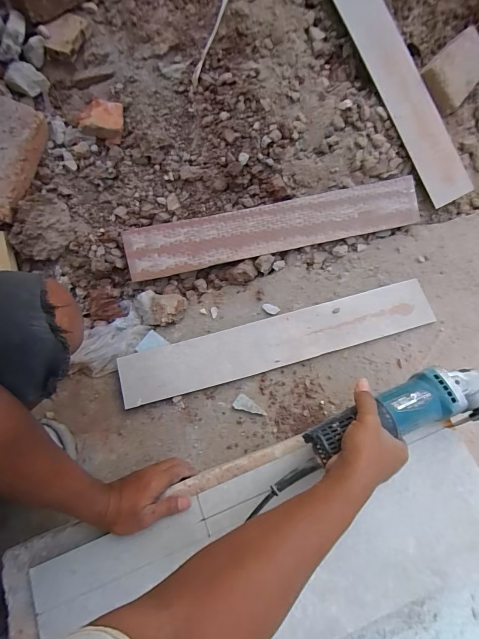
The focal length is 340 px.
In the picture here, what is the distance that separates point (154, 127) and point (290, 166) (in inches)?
10.99

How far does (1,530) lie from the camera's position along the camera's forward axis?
1.801 ft

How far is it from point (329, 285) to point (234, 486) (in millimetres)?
418

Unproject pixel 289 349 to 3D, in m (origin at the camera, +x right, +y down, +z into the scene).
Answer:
(0.093, 0.056, 0.628)

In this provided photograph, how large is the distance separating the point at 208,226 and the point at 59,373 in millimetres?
412

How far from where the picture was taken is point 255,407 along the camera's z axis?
1.965 ft

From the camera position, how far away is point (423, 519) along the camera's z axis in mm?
442

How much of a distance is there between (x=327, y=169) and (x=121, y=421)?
642 millimetres

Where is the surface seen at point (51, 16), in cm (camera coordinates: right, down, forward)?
(-32.8, -52.8, 59.0)

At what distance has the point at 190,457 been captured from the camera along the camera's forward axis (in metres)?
0.58

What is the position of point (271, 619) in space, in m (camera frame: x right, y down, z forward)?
(0.025, 0.234, 0.264)

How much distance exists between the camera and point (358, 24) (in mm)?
721

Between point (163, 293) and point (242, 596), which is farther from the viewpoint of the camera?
point (163, 293)

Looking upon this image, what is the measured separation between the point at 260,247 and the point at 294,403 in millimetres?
307

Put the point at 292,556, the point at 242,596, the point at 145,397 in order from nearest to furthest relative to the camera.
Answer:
the point at 242,596 < the point at 292,556 < the point at 145,397

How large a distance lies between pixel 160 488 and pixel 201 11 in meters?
0.86

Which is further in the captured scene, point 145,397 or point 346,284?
point 346,284

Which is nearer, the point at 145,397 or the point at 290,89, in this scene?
the point at 145,397

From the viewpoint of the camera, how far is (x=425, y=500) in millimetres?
451

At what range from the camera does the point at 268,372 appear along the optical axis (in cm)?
62.6

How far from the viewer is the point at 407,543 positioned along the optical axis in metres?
0.43

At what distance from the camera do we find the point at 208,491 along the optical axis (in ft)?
1.52

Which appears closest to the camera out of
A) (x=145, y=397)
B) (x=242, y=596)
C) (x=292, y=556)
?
(x=242, y=596)
